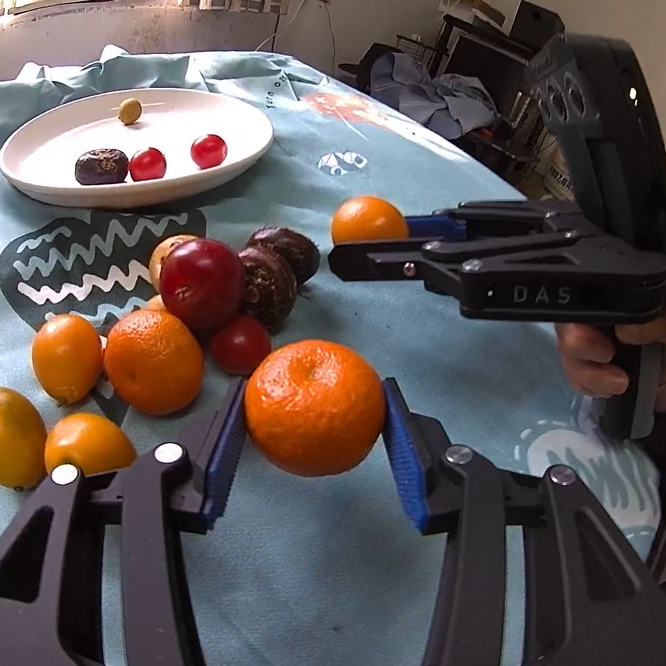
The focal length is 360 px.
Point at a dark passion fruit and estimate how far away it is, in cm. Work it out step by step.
Pixel: (288, 243)
Opposite edges: (261, 229), (317, 272)
Size in pixels = √((317 - 261)² + (272 - 229)²) = 71 px
True size ≈ 3.9 cm
Distance = focal length × true size / size in pixels = 360 × 3.9 / 71 = 19.8 cm
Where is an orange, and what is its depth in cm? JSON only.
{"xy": [313, 398], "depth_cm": 9.4}
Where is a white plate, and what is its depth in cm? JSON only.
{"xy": [37, 157], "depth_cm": 23.8}
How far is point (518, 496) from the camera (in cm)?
6.2
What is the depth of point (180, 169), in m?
0.270
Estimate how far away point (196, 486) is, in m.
0.069
